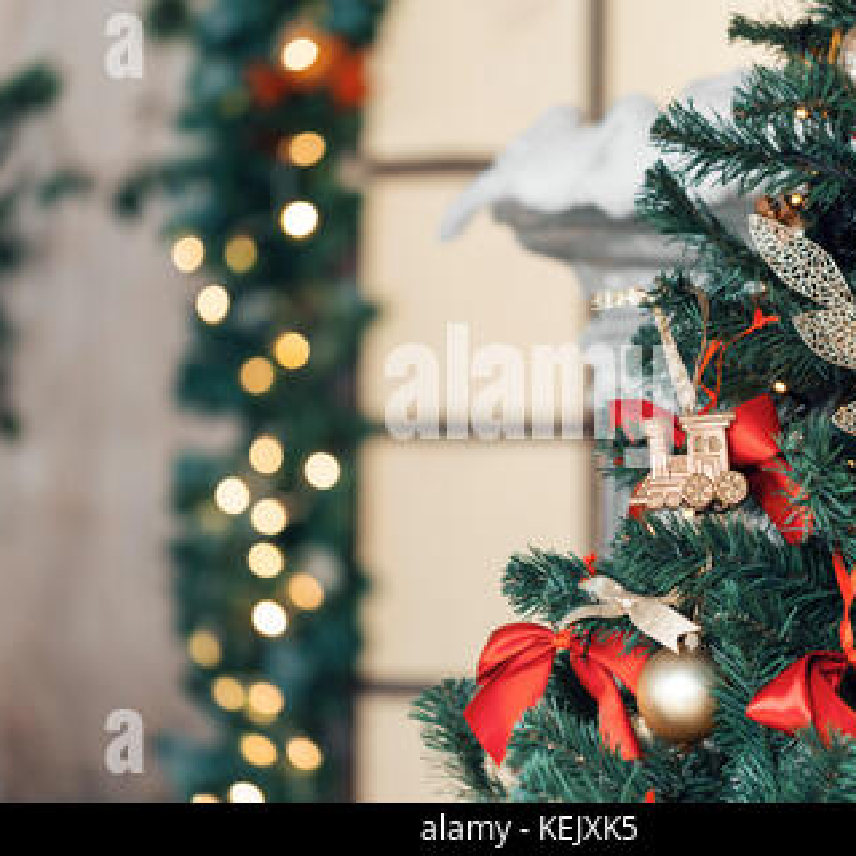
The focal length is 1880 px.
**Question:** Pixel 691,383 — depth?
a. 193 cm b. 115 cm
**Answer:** b

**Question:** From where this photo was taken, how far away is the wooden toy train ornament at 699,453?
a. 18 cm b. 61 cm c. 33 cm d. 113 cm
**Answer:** d

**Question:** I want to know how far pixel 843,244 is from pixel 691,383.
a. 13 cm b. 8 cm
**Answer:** a

